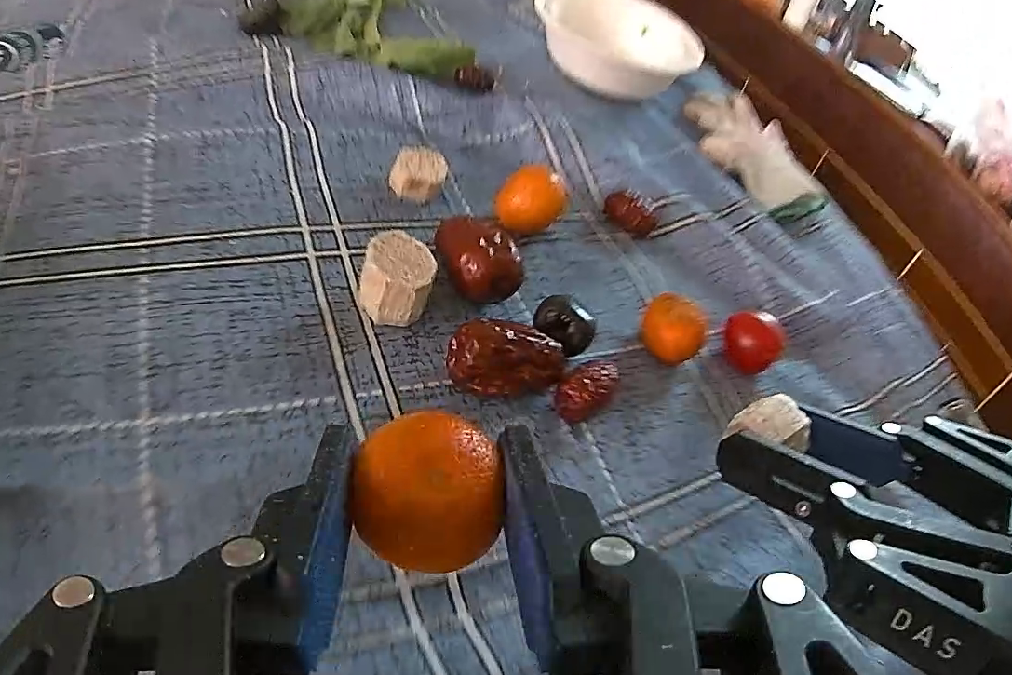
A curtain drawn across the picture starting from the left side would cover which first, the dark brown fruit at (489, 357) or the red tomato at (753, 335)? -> The dark brown fruit
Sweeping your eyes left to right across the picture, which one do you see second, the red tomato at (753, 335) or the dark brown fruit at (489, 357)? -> The red tomato
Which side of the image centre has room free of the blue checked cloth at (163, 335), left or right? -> Right
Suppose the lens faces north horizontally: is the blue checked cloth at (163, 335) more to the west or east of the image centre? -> West
